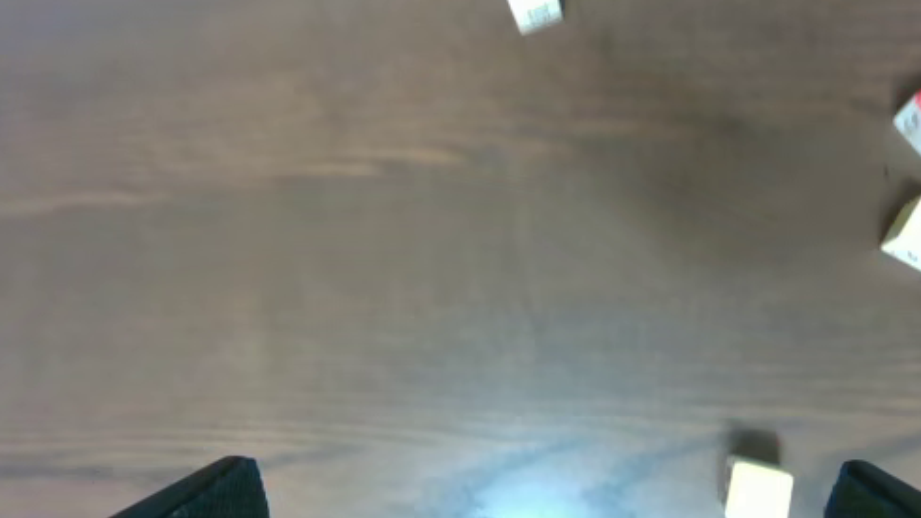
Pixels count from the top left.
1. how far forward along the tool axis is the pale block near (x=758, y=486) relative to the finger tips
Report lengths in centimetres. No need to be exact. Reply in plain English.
Along where the gripper points, the separation between its tips and the pale block near (x=758, y=486) is 17 cm.
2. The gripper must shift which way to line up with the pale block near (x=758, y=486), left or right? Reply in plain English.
The pale block near (x=758, y=486) is positioned to the gripper's right.
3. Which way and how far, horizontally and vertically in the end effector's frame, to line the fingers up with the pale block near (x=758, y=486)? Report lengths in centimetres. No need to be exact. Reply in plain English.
The in-plane displacement from the gripper axis to the pale block near (x=758, y=486) amounts to 11 cm right and 17 cm down.
